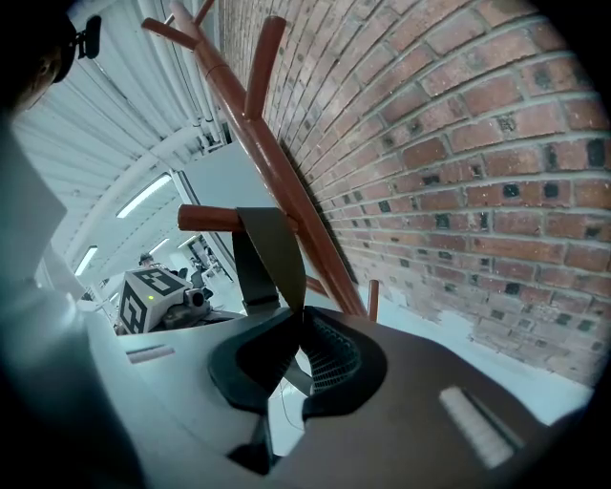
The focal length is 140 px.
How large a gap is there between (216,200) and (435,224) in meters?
0.83

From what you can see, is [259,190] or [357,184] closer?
[357,184]

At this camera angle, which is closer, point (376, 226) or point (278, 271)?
point (278, 271)

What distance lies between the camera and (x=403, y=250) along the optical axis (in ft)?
1.51

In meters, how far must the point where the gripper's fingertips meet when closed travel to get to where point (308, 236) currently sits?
0.07

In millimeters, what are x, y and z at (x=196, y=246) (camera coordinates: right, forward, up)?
(-4066, 4569, -225)

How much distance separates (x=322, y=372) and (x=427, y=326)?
2.545ft

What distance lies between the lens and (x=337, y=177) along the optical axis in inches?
21.78

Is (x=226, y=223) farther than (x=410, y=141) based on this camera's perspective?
No

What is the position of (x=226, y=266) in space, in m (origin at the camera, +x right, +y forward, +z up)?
(-0.382, 0.636, -0.126)

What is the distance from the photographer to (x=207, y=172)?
0.57 meters

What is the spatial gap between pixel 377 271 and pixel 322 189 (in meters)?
0.51

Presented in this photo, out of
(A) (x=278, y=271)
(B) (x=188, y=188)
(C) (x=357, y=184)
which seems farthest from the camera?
(B) (x=188, y=188)

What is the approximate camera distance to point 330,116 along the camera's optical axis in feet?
1.24

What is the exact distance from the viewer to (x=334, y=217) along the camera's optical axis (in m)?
0.76

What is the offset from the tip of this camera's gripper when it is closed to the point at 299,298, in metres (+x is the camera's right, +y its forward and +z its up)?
(0.002, -0.004, 0.010)

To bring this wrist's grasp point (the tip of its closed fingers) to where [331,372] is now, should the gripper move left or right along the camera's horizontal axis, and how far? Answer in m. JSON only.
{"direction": "right", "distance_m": 0.023}

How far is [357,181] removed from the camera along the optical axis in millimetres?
476

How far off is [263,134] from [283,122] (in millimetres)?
718

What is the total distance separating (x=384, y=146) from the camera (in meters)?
0.31

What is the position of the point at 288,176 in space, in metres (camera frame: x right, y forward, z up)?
(-0.016, 0.124, 0.059)

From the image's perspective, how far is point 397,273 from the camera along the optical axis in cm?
55.1

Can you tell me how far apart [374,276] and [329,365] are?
2.514ft

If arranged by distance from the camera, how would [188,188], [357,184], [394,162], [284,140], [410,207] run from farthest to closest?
[284,140] → [188,188] → [357,184] → [410,207] → [394,162]

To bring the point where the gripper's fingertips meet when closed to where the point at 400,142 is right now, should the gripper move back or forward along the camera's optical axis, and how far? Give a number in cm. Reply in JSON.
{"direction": "forward", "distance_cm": 16.1}

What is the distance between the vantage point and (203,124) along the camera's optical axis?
125.1cm

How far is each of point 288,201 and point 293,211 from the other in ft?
0.04
